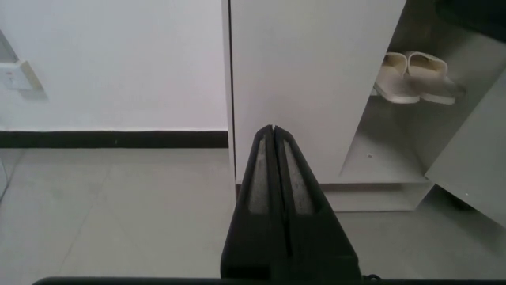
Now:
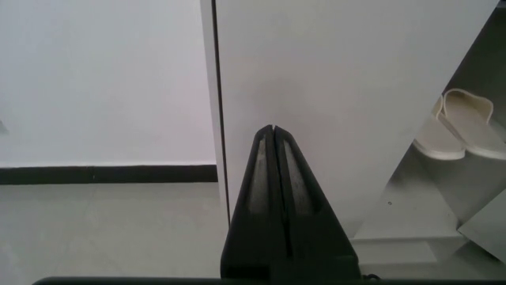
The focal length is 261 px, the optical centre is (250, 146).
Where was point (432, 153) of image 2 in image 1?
[392, 97]
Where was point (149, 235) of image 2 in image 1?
[166, 188]
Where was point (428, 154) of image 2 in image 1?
[389, 99]
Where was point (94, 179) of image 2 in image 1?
[116, 143]
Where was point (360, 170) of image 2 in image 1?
[338, 108]
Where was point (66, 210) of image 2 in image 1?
[93, 168]
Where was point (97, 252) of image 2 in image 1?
[122, 200]
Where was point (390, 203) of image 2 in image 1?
[370, 155]
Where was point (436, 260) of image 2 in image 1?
[408, 205]
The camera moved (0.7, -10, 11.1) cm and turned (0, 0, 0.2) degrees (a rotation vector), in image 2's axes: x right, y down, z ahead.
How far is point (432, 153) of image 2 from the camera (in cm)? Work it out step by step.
Match in image 1: (392, 97)
Lens distortion: small
Corrected for the turn = (392, 97) rotated by (0, 0, -0.2) degrees = (392, 97)
Disparity in y = 97 - 153 = -56 px
Pixels from centre = 97 - 146 = -49 px
Depth = (focal length * move down - pixels from centre * move ahead) / disparity = (261 * (-10) - (-49) * 11.1) / (-56) = (-2610 - (-543.9)) / (-56) = -2066.1 / (-56) = 36.9 cm
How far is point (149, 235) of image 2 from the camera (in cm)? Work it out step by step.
Match in image 1: (166, 188)
Lens distortion: small
Corrected for the turn = (166, 188) rotated by (0, 0, -0.2) degrees = (166, 188)
Disparity in y = 188 - 235 = -47 px
Pixels from centre = 188 - 146 = 42 px
Depth = (focal length * move down - pixels from centre * move ahead) / disparity = (261 * (-10) - 42 * 11.1) / (-47) = (-2610 - 466.2) / (-47) = -3076.2 / (-47) = 65.5 cm
